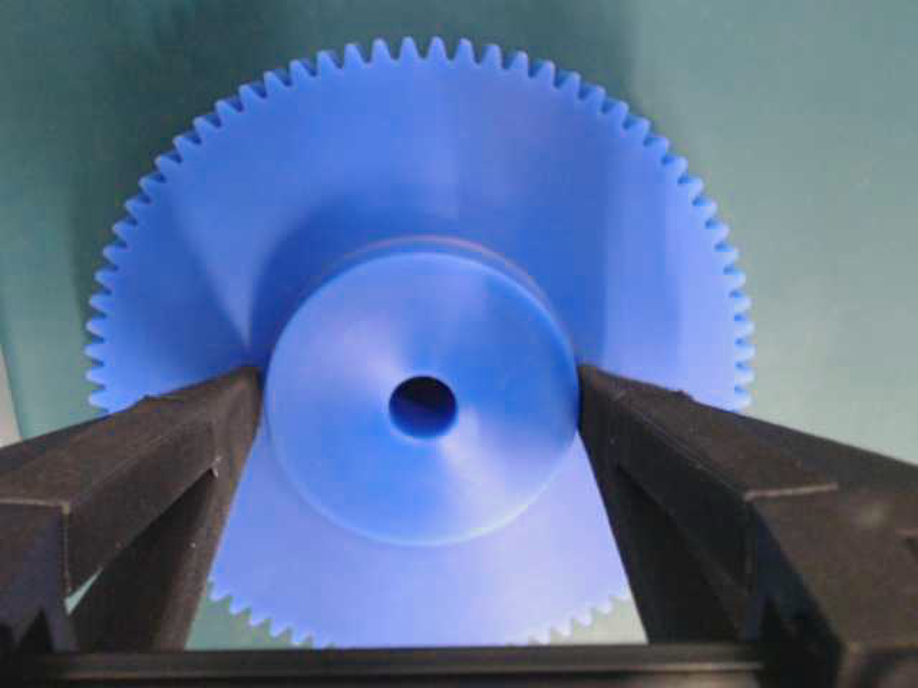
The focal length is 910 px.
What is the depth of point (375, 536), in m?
0.17
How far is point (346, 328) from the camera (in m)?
0.15
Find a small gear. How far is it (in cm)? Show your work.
Position in the image: (416, 359)
Endpoints: (264, 78), (592, 607)
Size in pixels = √((592 - 264)² + (607 - 78)²) = 622 px
True size ≈ 11.8 cm
Distance from the camera = focal length × true size / size in pixels = 910 × 11.8 / 622 = 17.3 cm
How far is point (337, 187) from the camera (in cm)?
15.7
